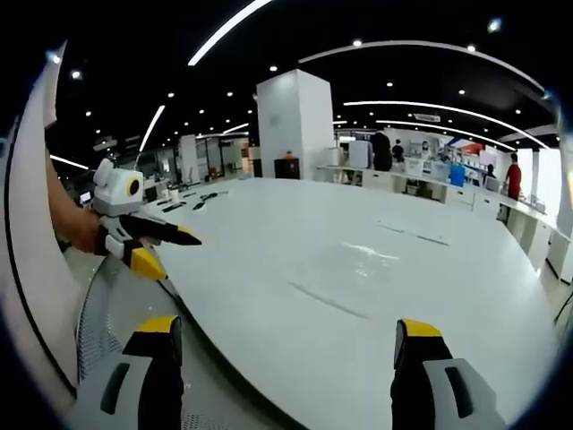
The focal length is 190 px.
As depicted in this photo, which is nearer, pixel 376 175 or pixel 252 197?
pixel 252 197

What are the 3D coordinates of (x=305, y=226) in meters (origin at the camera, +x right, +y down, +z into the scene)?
(0.061, -0.018, 0.618)

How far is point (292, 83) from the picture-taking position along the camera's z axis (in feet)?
8.314

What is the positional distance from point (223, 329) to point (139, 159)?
24.387 feet

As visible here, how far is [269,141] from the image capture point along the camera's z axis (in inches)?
129.72

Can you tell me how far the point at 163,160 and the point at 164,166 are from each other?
0.698 ft

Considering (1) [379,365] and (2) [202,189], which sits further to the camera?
(2) [202,189]

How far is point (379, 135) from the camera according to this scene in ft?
7.582

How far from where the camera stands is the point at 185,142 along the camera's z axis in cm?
546.4

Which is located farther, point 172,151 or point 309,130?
point 172,151

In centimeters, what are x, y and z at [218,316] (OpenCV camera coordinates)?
(-11.5, 14.3, 28.2)

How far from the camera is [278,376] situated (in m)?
0.185

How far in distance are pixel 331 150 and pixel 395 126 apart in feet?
15.584

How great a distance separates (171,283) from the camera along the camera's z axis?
36.4 centimetres

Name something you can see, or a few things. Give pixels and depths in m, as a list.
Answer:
- white pillar (296, 125): 2.811 m
- bag (359, 267): 0.390 m

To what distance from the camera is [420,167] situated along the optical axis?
1.881 metres

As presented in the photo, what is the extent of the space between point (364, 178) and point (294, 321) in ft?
8.401

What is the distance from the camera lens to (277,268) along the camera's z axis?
41.3 centimetres
